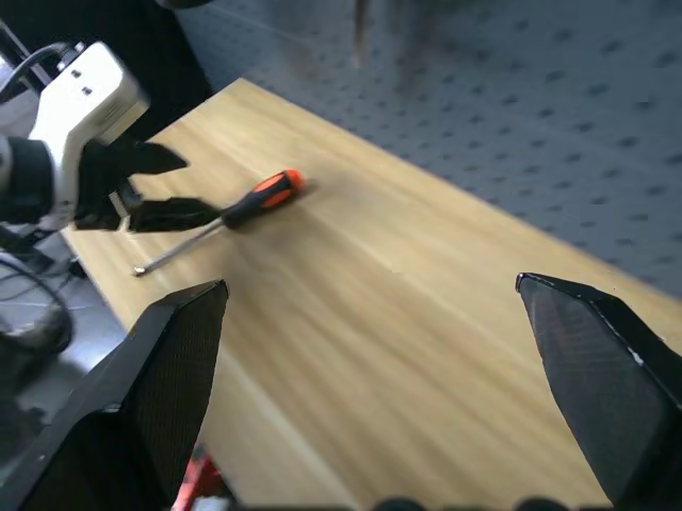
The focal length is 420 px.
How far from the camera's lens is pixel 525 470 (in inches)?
9.67

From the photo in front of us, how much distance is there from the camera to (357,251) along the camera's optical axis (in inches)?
14.07

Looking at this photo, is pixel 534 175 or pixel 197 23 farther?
pixel 197 23

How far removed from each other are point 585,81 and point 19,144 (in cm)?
32.4

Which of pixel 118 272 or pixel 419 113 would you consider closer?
pixel 419 113

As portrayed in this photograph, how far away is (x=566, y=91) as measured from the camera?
0.234m

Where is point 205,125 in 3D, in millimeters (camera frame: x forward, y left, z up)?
(524, 167, 165)

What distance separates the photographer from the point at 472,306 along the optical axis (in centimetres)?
30.8

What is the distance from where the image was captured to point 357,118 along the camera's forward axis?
42.1cm

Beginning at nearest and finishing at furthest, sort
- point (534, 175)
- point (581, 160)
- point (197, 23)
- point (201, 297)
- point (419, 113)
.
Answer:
point (201, 297)
point (581, 160)
point (534, 175)
point (419, 113)
point (197, 23)

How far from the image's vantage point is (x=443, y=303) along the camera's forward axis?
0.313 m

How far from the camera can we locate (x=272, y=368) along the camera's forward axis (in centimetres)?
31.2

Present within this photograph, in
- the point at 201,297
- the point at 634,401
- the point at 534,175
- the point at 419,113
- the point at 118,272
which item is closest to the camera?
the point at 634,401

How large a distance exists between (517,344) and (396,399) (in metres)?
0.091

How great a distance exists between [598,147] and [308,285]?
0.224 m

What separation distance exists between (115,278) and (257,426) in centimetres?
21.5

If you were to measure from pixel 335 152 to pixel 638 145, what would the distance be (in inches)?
10.79

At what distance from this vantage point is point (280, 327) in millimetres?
331

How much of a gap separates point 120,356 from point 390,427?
0.774 ft

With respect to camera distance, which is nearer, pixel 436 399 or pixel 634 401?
pixel 634 401

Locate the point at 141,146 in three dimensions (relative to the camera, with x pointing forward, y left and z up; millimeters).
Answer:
(331, 157, 88)

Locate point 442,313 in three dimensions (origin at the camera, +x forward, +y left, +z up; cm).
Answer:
(30.9, -7.8, -4.2)

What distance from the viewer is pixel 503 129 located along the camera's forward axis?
288 mm
